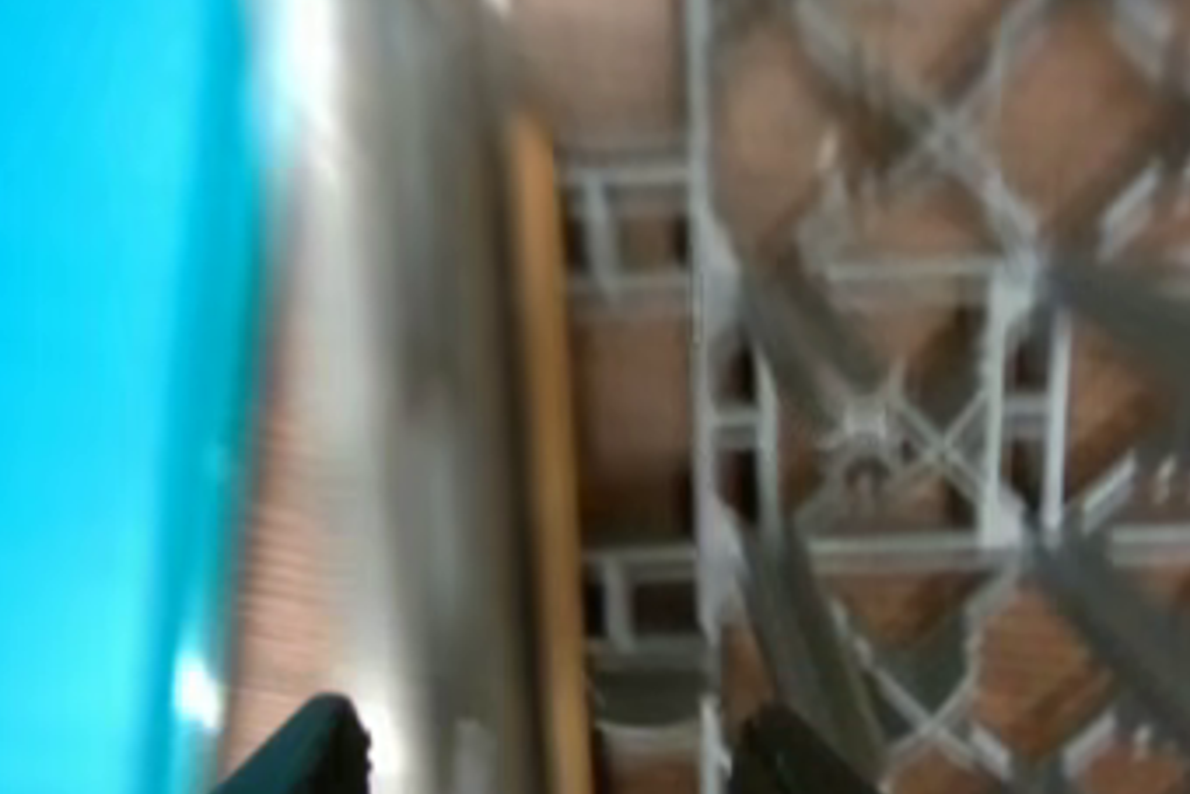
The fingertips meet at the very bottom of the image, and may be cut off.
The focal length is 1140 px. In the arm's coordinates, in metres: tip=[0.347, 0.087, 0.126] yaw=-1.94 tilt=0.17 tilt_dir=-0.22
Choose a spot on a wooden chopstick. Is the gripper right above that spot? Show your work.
Wooden chopstick: at (544, 421)
Spot straight below the gripper: (562, 374)
Gap right in the picture ≈ -0.003 m
Gap up in the picture ≈ -0.009 m
Picture right, in the arm's axes = (cos(yaw), sin(yaw)) = (cos(-1.94), sin(-1.94)) = (-0.361, -0.933)
Picture up, in the arm's axes = (-sin(yaw), cos(yaw)) = (0.933, -0.361)
Move = gap right × picture right + gap up × picture up = -0.003 × (-0.361, -0.933) + (-0.009) × (0.933, -0.361) = (-0.007, 0.006) m
Goal = tip + move = (0.347, 0.087) + (-0.007, 0.006) = (0.340, 0.093) m
Length of the move = √((-0.007)² + 0.006²) = 0.009 m
Lined up (within 0.02 m)? 0.009 < 0.02, so yes
